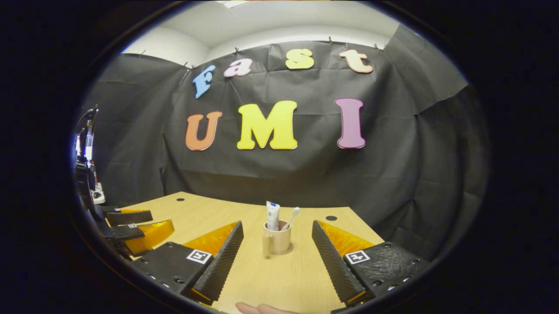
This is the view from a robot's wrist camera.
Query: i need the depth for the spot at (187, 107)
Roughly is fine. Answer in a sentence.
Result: The picture puts the spot at (187, 107) at a depth of 95 centimetres.
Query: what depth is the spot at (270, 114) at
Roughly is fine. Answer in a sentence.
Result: From the look of it, the spot at (270, 114) is 77 centimetres from the camera.
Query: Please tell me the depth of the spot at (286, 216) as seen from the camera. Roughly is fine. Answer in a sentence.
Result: The distance between the lens and the spot at (286, 216) is 60 centimetres.
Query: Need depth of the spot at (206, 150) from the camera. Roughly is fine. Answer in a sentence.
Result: The depth of the spot at (206, 150) is 88 centimetres.
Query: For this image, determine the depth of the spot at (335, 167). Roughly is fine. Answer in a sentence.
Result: Relative to the camera, the spot at (335, 167) sits at a depth of 68 centimetres.
